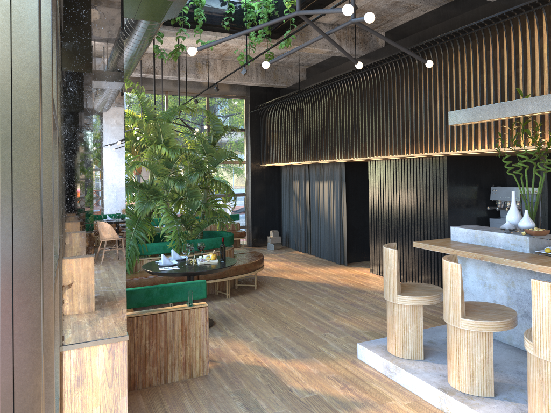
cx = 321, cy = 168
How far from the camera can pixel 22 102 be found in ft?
3.70

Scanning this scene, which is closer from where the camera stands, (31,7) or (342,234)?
(31,7)

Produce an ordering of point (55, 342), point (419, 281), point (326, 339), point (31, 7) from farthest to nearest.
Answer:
point (419, 281) > point (326, 339) > point (55, 342) > point (31, 7)

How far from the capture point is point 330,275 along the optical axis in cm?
844

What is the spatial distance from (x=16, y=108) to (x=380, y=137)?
260 inches

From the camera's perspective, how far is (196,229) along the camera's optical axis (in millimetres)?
7755

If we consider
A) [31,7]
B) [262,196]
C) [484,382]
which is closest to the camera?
[31,7]

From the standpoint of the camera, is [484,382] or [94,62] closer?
[94,62]

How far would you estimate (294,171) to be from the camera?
11357 mm

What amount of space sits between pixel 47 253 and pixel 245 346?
3423mm

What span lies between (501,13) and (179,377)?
482 centimetres

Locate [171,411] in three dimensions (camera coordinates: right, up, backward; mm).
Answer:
(-1140, -1862, -3661)

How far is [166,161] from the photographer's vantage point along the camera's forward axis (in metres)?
7.50

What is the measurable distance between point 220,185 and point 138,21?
3.62 m

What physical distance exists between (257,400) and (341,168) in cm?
595

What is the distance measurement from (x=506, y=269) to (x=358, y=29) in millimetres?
5522

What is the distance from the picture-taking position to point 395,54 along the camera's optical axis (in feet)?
22.4

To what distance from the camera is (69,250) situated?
293cm

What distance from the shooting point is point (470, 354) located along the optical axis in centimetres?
353

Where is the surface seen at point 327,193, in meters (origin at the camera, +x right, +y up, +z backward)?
(0.13, -0.52, -9.94)

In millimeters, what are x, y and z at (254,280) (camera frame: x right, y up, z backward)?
(-1039, -1763, -7507)

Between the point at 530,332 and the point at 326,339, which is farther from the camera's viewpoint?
the point at 326,339

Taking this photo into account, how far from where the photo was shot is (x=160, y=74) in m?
10.3
